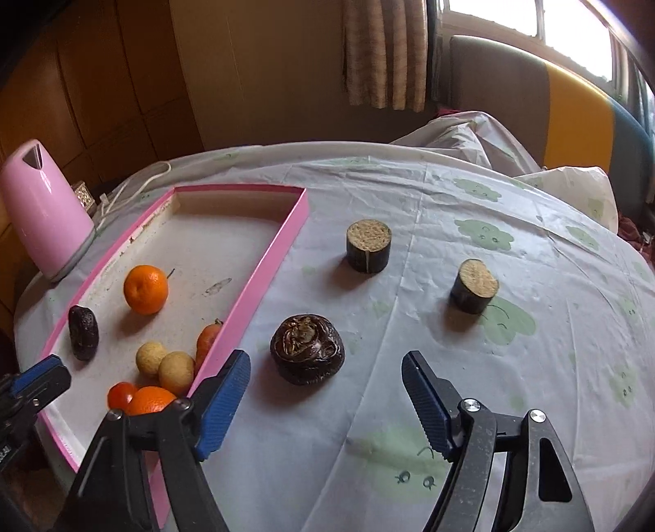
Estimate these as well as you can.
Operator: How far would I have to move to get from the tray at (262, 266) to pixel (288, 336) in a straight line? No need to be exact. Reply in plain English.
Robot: As the crow flies, the tray at (262, 266) to pixel (288, 336) is 63 millimeters.
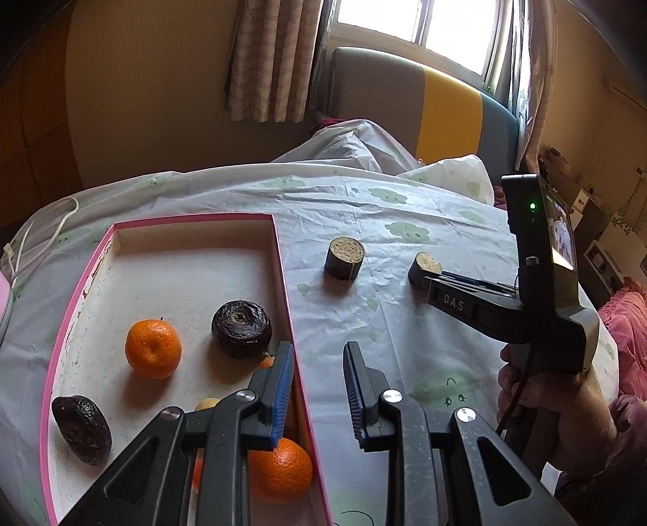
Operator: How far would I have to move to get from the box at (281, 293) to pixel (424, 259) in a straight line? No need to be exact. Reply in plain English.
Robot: As the crow flies, the box at (281, 293) to pixel (424, 259) is 156 millimeters.
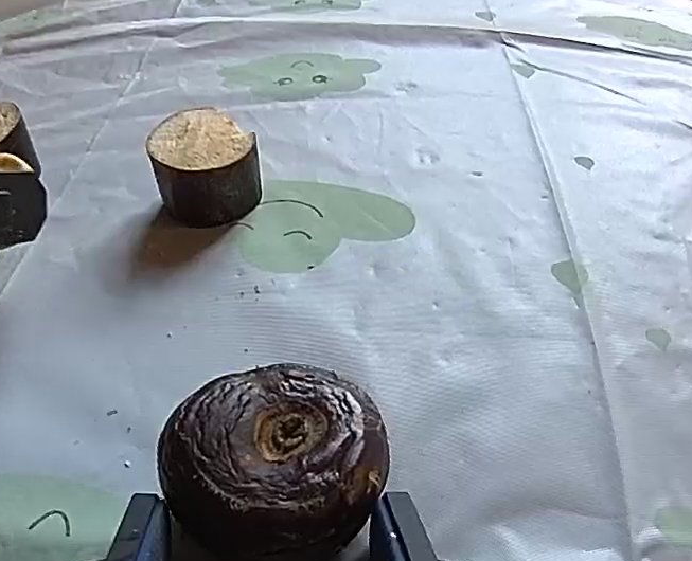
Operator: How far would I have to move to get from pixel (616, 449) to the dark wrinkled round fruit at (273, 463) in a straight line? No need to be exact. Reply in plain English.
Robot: As the crow flies, pixel (616, 449) to the dark wrinkled round fruit at (273, 463) is 79 millimeters.
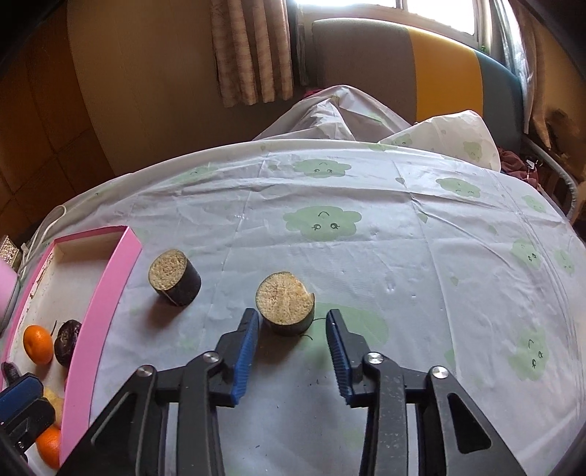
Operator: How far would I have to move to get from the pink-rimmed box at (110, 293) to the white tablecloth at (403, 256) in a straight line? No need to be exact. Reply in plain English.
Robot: As the crow flies, the pink-rimmed box at (110, 293) to the white tablecloth at (403, 256) is 245 millimeters.
